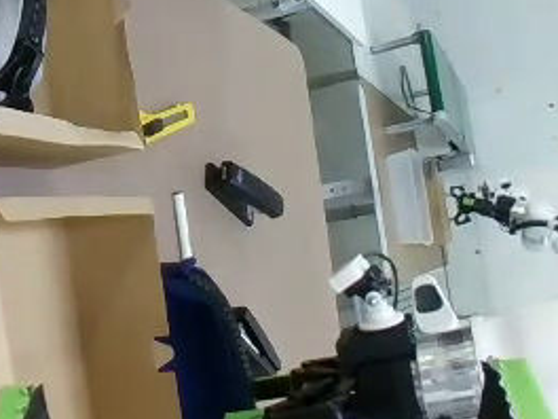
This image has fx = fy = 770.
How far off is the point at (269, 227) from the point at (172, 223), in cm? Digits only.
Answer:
26.9
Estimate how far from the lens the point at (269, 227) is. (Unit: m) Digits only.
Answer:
1.025
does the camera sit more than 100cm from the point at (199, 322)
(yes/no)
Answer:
No.
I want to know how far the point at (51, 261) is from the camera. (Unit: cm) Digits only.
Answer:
58.0
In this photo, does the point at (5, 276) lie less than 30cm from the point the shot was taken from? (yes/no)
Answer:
No.
